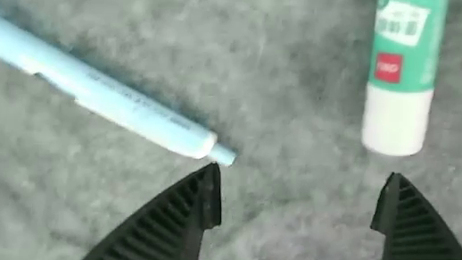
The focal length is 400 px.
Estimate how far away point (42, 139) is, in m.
0.152
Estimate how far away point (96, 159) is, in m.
0.154
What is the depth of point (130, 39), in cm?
13.9
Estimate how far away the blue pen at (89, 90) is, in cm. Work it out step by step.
Real span ≈ 1.4 cm
Edges: (82, 106), (100, 72)
Span in the image = √((100 − 82)² + (106 − 72)²) = 38 px
Depth = focal length × real span ÷ span in the image = 400 × 1.4 ÷ 38 = 14.7 cm
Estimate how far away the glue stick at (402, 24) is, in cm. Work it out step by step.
Real span ≈ 2.1 cm
Edges: (374, 21), (443, 29)
Span in the image = √((443 − 374)² + (29 − 21)²) = 69 px
Depth = focal length × real span ÷ span in the image = 400 × 2.1 ÷ 69 = 12.2 cm
